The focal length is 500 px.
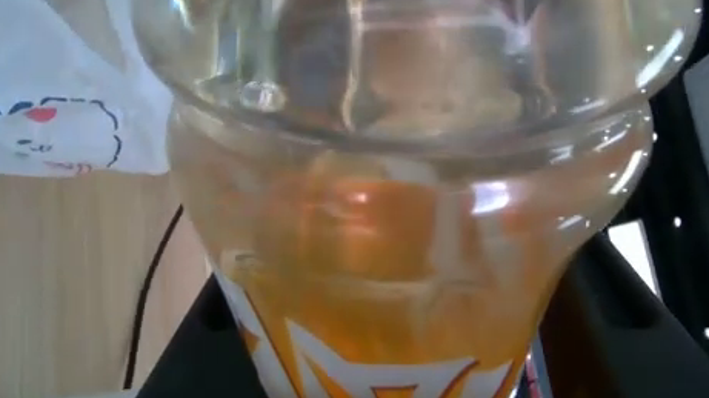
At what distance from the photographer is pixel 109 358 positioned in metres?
0.309

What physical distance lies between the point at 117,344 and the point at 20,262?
0.101m

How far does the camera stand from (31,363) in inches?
9.36

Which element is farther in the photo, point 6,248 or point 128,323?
point 128,323

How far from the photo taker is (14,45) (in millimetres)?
167

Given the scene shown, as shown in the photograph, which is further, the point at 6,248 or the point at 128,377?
the point at 128,377

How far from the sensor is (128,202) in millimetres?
357

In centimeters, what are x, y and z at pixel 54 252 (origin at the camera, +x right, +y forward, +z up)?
(-15.2, 26.6, -2.8)

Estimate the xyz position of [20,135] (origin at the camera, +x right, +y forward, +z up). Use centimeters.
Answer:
(-12.1, 19.0, 2.3)

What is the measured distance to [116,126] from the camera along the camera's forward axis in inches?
8.57

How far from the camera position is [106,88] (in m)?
0.201

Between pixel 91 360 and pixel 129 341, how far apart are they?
4.8 cm

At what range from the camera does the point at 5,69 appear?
17.1 centimetres

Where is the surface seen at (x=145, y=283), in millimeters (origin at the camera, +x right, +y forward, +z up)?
(-149, 371, -61)

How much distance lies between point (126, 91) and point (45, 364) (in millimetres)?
140

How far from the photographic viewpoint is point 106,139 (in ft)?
0.722

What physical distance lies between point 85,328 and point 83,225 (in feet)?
0.189

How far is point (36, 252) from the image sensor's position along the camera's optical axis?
0.252 meters

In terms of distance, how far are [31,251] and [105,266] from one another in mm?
70

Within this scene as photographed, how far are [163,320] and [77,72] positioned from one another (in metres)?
0.251
